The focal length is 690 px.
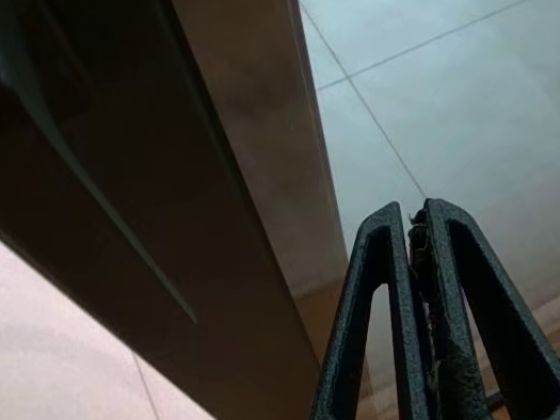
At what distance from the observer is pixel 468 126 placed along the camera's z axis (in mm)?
1351

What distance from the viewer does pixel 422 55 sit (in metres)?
1.447

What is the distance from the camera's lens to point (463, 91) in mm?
1389

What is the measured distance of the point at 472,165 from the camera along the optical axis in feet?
4.299

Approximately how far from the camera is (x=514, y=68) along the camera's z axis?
1389 millimetres

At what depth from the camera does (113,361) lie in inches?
49.08

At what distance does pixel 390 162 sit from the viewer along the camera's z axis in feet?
4.424

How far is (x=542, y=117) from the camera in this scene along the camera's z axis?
4.360 ft

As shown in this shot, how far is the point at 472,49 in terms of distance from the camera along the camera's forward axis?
4.695ft
